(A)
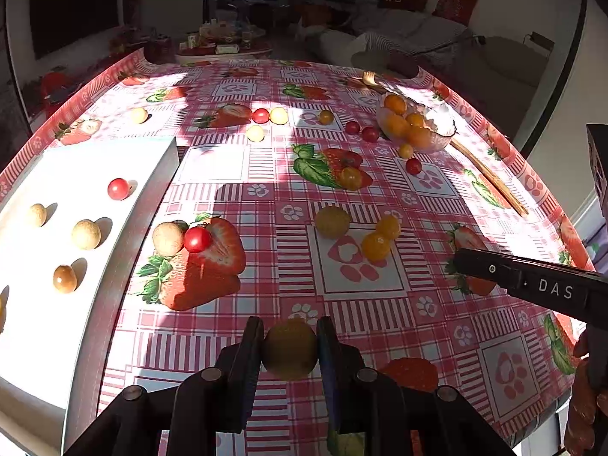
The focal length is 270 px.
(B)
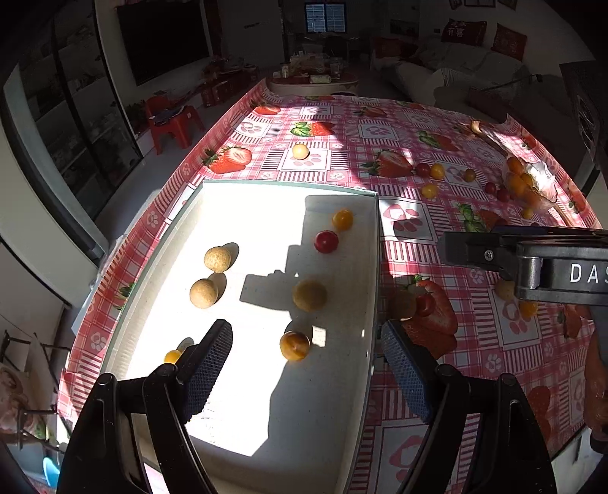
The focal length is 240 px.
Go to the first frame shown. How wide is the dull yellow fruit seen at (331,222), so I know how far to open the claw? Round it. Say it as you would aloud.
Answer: Three centimetres
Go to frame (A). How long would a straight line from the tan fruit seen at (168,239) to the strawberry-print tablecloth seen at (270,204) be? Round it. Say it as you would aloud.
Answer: Nine centimetres
